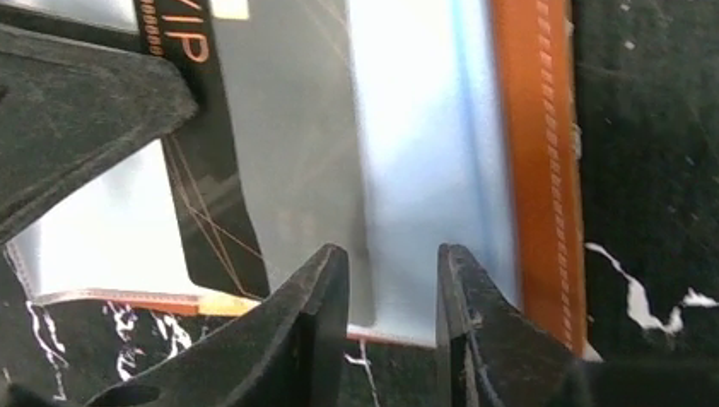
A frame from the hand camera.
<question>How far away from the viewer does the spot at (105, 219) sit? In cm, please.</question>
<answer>20.3 cm</answer>
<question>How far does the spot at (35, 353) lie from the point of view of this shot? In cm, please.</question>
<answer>26.3 cm</answer>
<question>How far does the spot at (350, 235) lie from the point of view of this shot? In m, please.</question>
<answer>0.165 m</answer>
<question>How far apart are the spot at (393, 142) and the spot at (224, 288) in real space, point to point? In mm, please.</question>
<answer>67 mm</answer>
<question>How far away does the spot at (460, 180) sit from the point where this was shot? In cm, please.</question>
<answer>14.7 cm</answer>
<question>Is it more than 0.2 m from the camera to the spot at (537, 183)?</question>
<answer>no</answer>
